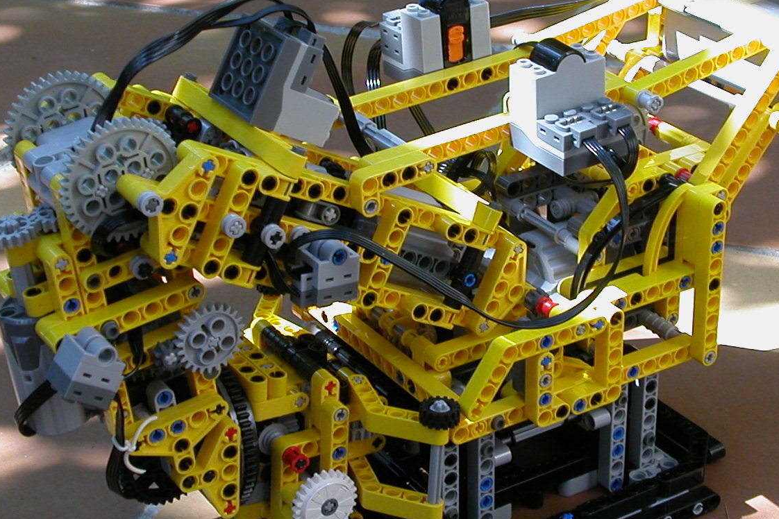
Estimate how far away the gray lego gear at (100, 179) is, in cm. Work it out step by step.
Edges: (61, 209), (162, 126)
Actual span ≈ 4.2 cm
Apparent span = √((162 − 61)² + (209 − 126)²) = 131 px
Focal length ≈ 1730 px
Distance = focal length × actual span / apparent span = 1730 × 4.2 / 131 = 55.5 cm
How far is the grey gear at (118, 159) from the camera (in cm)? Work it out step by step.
Edges: (61, 209), (162, 125)
Actual span ≈ 4.3 cm
Apparent span = √((162 − 61)² + (209 − 125)²) = 131 px
Distance = focal length × actual span / apparent span = 1730 × 4.3 / 131 = 56.8 cm
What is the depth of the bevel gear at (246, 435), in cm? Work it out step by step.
Edges: (226, 369), (250, 497)
Actual span ≈ 4.9 cm
Apparent span = √((250 − 226)² + (497 − 369)²) = 130 px
Distance = focal length × actual span / apparent span = 1730 × 4.9 / 130 = 65.2 cm
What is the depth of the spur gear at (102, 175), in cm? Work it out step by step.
Edges: (61, 210), (162, 125)
Actual span ≈ 4.3 cm
Apparent span = √((162 − 61)² + (210 − 125)²) = 132 px
Distance = focal length × actual span / apparent span = 1730 × 4.3 / 132 = 56.4 cm
